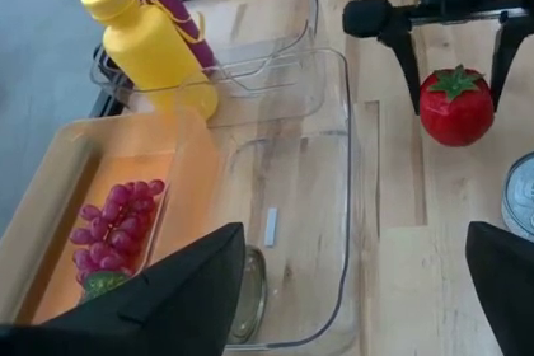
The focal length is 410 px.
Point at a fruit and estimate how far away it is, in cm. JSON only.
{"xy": [454, 90], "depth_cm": 34.2}
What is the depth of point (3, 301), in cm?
40.2
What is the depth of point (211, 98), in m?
0.485
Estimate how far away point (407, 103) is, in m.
0.449
